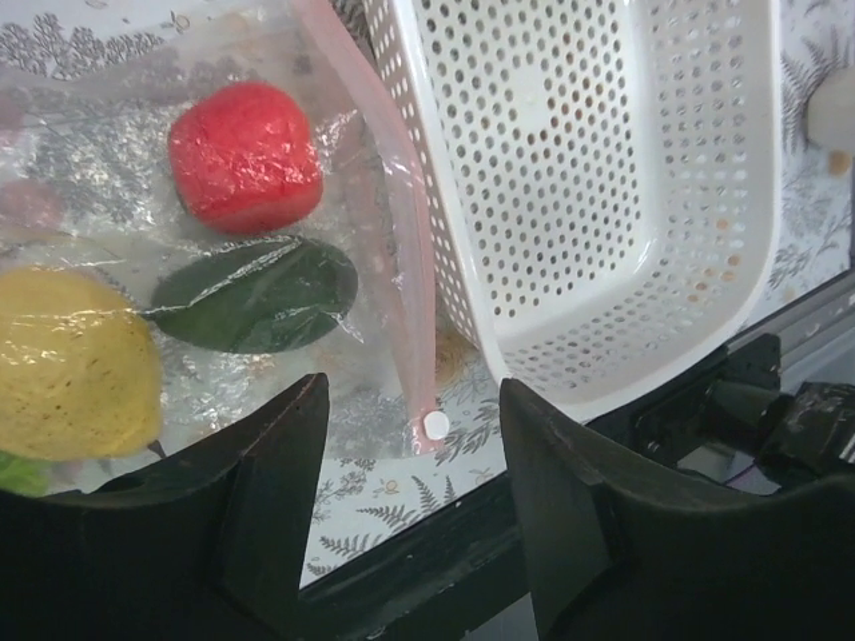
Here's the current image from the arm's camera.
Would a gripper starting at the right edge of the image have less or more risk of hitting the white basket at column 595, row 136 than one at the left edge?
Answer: more
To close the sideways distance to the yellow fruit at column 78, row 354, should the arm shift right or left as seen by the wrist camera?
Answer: left
